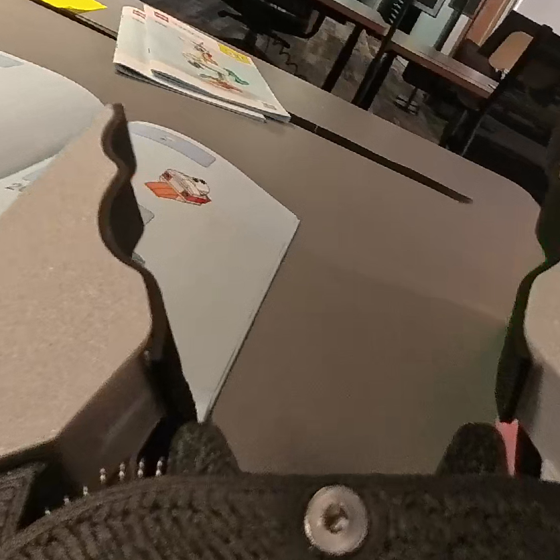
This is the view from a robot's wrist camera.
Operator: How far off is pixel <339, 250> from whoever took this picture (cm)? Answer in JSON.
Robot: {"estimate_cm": 32.8}
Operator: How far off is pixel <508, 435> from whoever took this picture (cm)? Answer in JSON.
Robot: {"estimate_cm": 25.2}
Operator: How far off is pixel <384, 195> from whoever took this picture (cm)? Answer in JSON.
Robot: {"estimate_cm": 43.2}
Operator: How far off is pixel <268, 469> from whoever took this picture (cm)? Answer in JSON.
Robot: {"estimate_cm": 19.6}
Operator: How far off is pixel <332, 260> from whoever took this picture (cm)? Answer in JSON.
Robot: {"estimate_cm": 31.3}
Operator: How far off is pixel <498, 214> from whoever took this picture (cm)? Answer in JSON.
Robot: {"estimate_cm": 52.5}
